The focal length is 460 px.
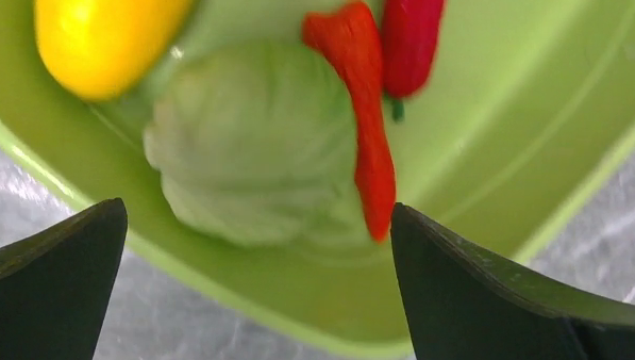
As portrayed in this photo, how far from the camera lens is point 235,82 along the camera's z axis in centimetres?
18.4

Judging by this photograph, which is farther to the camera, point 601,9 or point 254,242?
point 601,9

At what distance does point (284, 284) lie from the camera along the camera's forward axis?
0.238 metres

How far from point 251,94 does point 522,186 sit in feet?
0.525

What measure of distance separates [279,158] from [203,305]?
0.150 m

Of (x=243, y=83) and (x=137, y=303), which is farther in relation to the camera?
(x=137, y=303)

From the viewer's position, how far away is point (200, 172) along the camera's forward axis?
18.7 centimetres

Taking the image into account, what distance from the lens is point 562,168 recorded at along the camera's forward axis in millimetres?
247

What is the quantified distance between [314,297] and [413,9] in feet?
0.511

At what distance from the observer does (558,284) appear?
0.087 m

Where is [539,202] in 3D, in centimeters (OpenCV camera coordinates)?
(11.3, 1.1, 24.5)

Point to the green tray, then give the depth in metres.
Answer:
(517, 60), 0.290 metres

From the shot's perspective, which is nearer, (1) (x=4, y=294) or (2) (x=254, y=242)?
(1) (x=4, y=294)

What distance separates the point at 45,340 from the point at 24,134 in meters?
0.109

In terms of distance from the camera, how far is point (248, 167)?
0.186 meters

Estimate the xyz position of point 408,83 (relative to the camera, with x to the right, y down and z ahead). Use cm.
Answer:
(4.9, -5.3, 25.3)

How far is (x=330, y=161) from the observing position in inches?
7.91

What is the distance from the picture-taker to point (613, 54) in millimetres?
261
